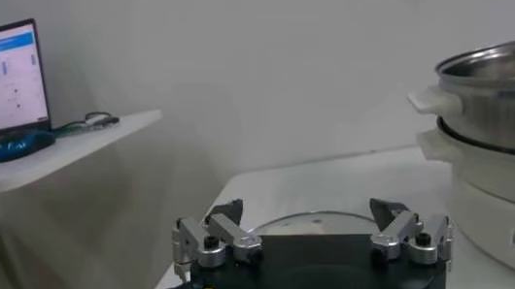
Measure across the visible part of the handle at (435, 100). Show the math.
Actual size ≈ 6.4 cm
Endpoints: (408, 96), (460, 104)
Size in the image = √((460 - 408)² + (104 - 96)²) = 53 px
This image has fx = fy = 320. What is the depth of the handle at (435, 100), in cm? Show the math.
Distance from the camera = focal length × actual size / size in the image = 320 × 6.4 / 53 = 38.6 cm
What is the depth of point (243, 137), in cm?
77.9
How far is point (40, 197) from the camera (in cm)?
89.8
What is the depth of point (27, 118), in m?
0.702
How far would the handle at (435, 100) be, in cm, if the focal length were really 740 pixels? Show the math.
Distance from the camera = focal length × actual size / size in the image = 740 × 6.4 / 53 = 89.4 cm
